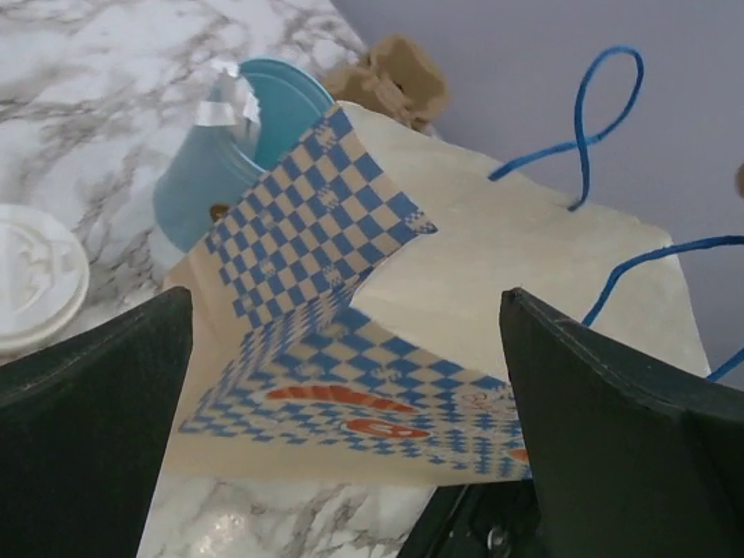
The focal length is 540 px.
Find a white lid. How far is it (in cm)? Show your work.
Pixel: (4, 267)
Endpoints: (6, 205), (6, 352)
Size in the image = 352 - 205 = 147 px
True size ≈ 8.4 cm
Depth = focal length × true size / size in the image = 540 × 8.4 / 147 = 30.9 cm
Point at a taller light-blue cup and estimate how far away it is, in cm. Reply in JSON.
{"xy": [210, 172], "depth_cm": 38.0}
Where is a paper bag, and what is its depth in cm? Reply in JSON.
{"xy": [347, 364], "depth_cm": 23.8}
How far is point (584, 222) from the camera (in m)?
0.344
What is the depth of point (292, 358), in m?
0.236
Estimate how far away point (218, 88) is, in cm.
32.0
